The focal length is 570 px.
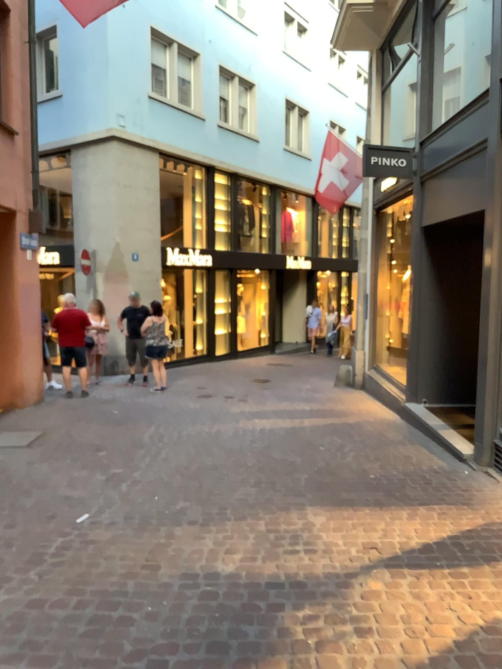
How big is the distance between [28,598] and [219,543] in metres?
1.09

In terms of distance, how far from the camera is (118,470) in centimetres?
488

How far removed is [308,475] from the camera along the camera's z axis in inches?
187

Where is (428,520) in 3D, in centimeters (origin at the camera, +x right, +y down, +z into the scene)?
(116, 125, 367)

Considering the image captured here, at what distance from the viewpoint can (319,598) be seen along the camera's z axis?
264 centimetres

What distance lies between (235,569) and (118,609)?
2.18ft

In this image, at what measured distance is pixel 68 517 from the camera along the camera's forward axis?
3727 millimetres

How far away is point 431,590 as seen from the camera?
107 inches

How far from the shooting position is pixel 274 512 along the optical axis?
12.7 ft

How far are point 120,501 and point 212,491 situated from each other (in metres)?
0.70

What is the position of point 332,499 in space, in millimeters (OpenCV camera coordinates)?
(600, 1257, 4133)

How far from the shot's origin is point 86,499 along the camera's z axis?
411 centimetres

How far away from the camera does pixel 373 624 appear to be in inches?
94.9

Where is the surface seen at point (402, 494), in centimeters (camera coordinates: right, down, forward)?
(114, 124, 422)

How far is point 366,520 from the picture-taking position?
3676 mm
